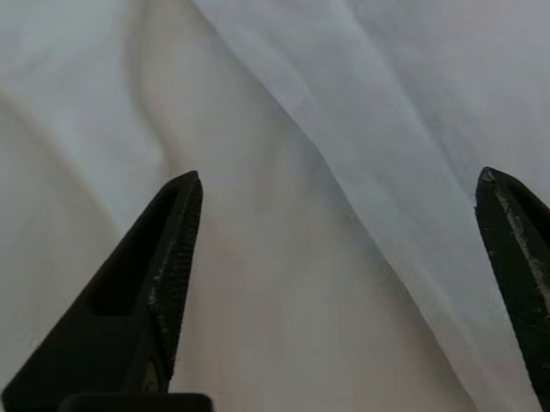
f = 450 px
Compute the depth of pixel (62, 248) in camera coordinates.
0.152 m
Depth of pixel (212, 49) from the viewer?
0.188 m
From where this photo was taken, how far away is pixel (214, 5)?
0.188 m
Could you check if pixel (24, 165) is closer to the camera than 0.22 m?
Yes
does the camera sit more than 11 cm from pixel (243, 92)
Yes
